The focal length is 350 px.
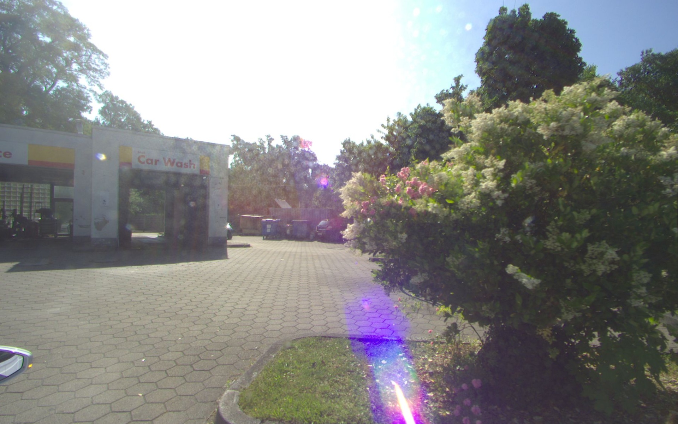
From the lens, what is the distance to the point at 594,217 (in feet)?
6.11

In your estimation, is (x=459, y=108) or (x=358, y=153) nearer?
(x=459, y=108)

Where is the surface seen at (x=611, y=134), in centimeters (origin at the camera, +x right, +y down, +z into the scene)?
(160, -47, 204)

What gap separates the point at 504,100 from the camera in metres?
2.28

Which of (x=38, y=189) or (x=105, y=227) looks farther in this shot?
(x=38, y=189)

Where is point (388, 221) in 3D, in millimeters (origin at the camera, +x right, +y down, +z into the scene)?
(378, 19, 2645)

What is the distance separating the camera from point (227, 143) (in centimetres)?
1620

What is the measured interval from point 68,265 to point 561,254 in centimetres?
1008

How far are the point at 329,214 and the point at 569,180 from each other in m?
24.1

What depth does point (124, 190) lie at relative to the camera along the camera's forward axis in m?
15.0

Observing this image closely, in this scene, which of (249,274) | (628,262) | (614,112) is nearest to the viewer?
(628,262)

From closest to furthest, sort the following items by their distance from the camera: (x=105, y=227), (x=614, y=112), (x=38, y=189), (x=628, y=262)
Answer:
(x=628, y=262) → (x=614, y=112) → (x=105, y=227) → (x=38, y=189)

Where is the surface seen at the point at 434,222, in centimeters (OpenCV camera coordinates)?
(69, 3, 253)

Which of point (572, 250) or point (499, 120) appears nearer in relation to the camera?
point (572, 250)

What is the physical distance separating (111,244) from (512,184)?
1409cm

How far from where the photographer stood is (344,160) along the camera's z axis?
26393 mm

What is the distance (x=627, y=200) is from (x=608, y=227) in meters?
0.25

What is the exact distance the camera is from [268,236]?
79.9 feet

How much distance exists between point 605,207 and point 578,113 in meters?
0.50

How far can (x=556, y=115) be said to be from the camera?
1.95m

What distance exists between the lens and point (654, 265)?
1.88 metres

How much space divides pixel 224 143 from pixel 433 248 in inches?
605

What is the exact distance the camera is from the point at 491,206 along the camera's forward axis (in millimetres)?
2206
